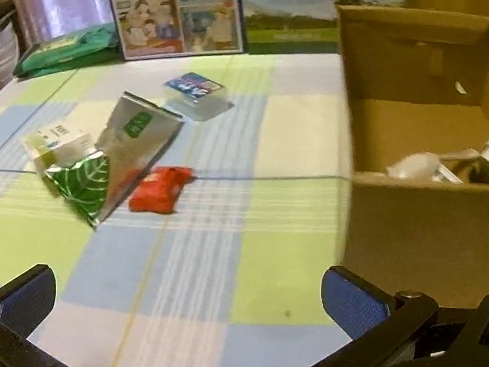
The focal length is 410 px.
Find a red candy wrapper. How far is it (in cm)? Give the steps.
Pixel: (157, 193)
Opposite edges: (142, 179), (177, 199)
Span in the image = √((177 − 142)² + (199 − 179)²) = 40 px
Real span ≈ 4.2 cm
Depth = focal length × real span ÷ span in the image = 410 × 4.2 ÷ 40 = 43.0 cm
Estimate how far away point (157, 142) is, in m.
0.474
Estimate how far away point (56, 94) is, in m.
0.670
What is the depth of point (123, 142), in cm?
43.7
